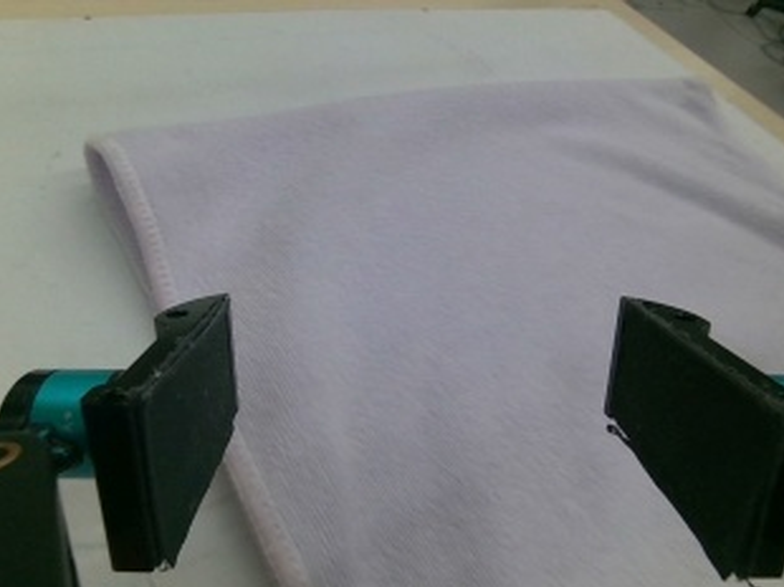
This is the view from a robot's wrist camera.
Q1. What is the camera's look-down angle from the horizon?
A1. About 47°

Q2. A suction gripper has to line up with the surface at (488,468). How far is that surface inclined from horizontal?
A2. About 0°

